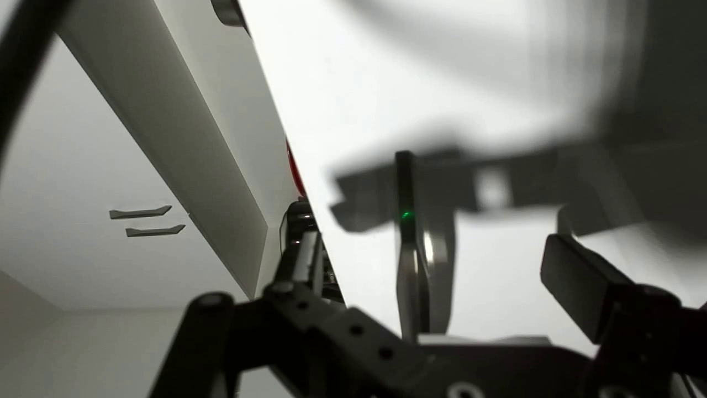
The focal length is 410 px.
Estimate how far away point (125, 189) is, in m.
0.967
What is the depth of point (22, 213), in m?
1.052
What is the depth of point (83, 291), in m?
1.387
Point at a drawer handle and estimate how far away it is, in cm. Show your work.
Pixel: (133, 232)
Edges: (126, 232), (182, 229)
Span in pixels = √((182 - 126)² + (232 - 229)²) = 56 px
Actual span ≈ 15.6 cm
Distance from the camera = focal length × actual span / span in pixels = 410 × 15.6 / 56 = 114.2 cm
